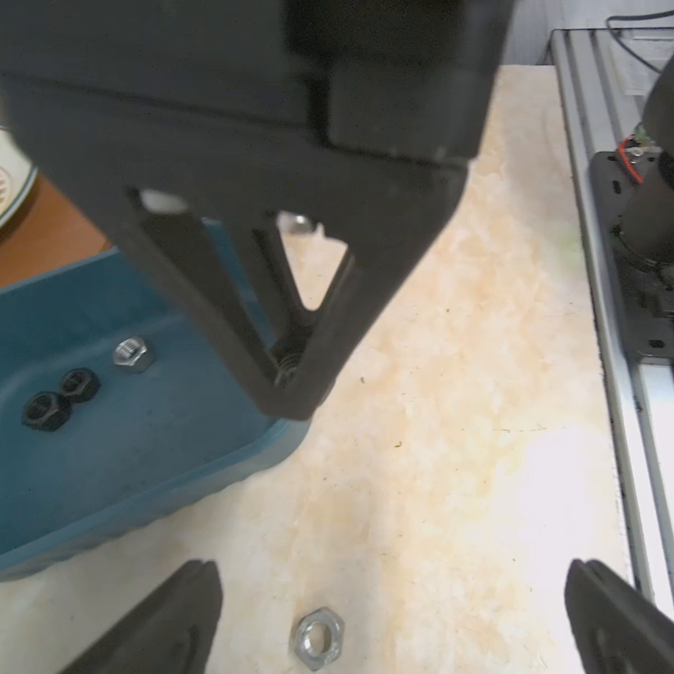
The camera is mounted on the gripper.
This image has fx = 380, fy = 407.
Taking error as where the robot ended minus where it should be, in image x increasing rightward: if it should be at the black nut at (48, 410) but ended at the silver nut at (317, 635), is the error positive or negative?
positive
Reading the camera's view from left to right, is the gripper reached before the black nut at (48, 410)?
no
